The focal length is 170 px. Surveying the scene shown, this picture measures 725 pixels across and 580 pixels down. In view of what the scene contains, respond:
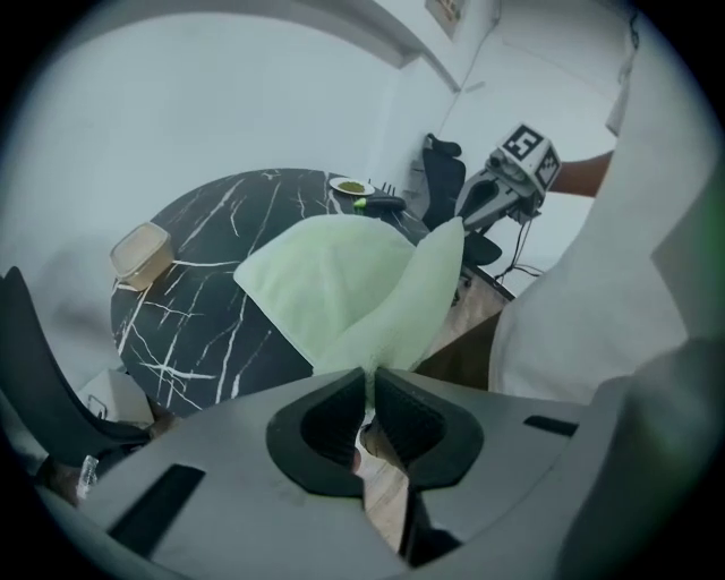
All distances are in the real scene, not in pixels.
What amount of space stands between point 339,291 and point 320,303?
0.034 m

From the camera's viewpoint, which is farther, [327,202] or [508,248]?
[508,248]

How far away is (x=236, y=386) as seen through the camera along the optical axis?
148 millimetres

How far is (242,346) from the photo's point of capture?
177 mm

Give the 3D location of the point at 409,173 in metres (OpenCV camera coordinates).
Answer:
(0.360, -0.951, 1.240)

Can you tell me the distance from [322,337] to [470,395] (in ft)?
0.580

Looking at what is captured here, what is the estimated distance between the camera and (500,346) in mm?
190

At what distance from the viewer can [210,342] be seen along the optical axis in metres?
0.166

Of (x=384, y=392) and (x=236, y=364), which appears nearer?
(x=384, y=392)

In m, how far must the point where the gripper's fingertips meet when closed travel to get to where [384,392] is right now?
0.020

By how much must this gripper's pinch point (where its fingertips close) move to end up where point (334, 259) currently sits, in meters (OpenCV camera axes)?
(-0.062, -0.102, 0.178)

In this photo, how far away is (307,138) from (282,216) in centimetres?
59.3

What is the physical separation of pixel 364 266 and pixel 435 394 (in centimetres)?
24.2

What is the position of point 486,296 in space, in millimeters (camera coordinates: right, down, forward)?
(1176, 79, 1466)

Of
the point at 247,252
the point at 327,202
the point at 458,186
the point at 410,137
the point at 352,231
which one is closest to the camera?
the point at 247,252

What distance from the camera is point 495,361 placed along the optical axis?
18.3 centimetres

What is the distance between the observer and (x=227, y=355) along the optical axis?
16.5 centimetres

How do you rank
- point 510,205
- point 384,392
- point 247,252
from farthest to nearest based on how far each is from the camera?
point 247,252 → point 510,205 → point 384,392

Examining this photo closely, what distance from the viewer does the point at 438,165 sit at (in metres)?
1.061

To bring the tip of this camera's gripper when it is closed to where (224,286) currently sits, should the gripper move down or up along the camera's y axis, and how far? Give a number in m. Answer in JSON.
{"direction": "up", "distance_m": 0.057}

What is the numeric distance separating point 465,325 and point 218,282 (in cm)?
143.0

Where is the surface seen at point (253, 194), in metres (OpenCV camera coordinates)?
(-0.323, -0.269, 0.399)

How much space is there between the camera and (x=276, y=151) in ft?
1.856

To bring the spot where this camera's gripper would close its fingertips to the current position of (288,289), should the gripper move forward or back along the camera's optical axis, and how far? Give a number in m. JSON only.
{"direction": "forward", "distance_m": 0.126}

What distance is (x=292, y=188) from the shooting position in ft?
1.497

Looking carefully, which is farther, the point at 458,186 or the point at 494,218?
the point at 458,186

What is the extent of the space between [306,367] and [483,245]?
1349 mm
